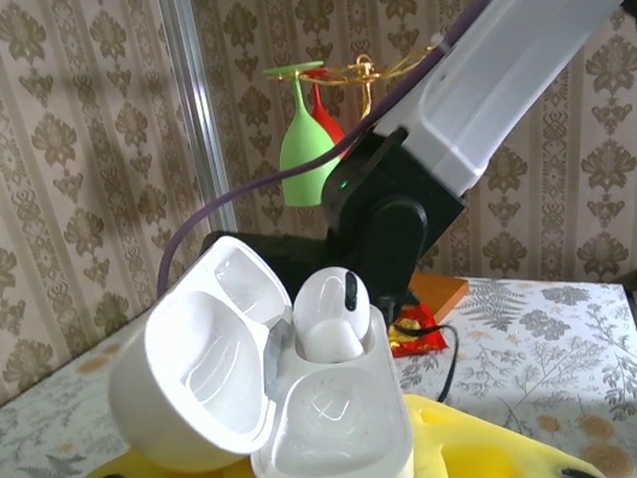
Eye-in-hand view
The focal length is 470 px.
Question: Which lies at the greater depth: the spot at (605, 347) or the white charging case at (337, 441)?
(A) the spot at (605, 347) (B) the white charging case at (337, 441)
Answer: (A)

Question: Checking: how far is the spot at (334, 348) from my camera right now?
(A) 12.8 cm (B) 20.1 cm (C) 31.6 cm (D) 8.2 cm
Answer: (D)

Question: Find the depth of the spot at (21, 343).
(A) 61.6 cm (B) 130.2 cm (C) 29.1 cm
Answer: (A)

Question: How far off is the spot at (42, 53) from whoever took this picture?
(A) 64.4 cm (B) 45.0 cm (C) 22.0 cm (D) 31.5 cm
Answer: (A)

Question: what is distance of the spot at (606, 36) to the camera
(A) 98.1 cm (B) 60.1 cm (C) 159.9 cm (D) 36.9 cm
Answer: (B)

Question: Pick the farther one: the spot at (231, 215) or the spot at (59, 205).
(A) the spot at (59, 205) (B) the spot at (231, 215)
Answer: (B)

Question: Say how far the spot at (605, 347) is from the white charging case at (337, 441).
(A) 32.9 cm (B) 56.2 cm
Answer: (B)

